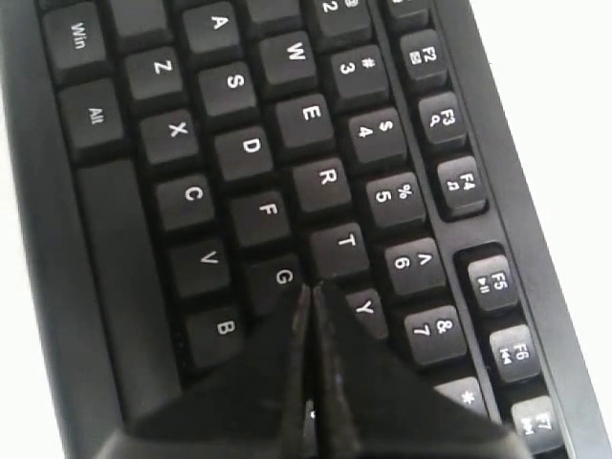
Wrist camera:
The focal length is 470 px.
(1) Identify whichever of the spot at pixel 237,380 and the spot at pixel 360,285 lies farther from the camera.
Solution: the spot at pixel 360,285
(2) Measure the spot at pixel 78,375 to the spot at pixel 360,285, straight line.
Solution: ~79 millimeters
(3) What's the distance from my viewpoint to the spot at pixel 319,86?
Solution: ~134 millimeters
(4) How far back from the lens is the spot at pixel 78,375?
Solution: ~126 millimeters
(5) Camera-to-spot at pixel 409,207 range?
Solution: ~128 millimeters
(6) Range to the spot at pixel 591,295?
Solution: ~144 millimeters
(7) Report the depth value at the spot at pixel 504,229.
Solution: ~131 millimeters
